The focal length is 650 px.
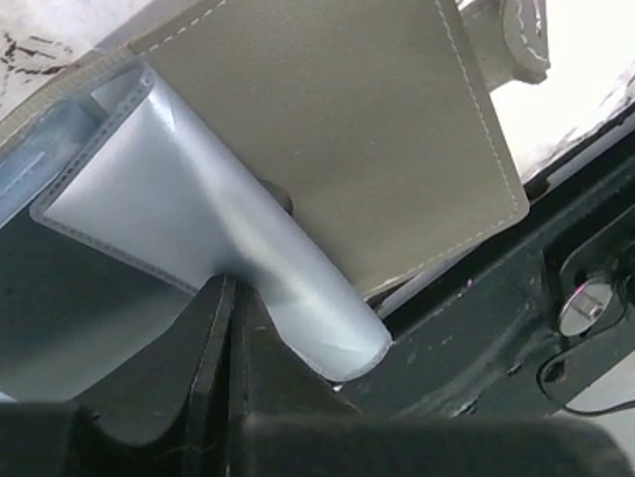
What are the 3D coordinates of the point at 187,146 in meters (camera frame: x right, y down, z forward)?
(-0.026, -0.018, 0.126)

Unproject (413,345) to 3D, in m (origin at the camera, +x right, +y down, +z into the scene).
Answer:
(0.035, 0.040, 0.246)

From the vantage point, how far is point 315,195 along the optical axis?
0.513 feet

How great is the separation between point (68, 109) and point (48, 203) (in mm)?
19

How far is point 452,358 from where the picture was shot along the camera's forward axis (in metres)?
0.26

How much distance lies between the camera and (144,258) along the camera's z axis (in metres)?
0.14

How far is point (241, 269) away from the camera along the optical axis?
14.5 cm

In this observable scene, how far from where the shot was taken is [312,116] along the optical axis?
14.1cm

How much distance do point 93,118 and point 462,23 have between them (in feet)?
0.26

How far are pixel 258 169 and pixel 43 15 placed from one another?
0.180 feet

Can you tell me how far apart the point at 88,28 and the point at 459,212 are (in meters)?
0.10

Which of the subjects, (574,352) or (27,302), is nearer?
(27,302)

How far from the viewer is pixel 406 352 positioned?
0.806 ft

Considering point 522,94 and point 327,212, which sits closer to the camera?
point 327,212

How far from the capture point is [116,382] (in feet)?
0.28

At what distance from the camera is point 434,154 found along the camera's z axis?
159 mm

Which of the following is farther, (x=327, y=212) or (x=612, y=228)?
(x=612, y=228)
